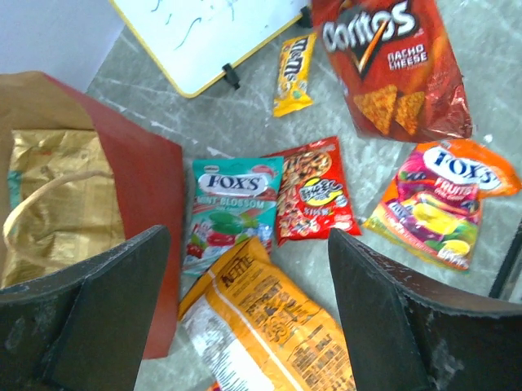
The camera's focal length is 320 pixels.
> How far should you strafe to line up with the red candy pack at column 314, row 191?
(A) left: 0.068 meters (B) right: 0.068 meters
B
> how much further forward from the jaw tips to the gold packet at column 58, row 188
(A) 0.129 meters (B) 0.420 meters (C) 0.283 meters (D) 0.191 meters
D
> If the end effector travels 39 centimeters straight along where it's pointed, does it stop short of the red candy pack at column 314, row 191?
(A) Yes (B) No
B
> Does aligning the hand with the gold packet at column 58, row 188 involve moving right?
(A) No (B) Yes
A
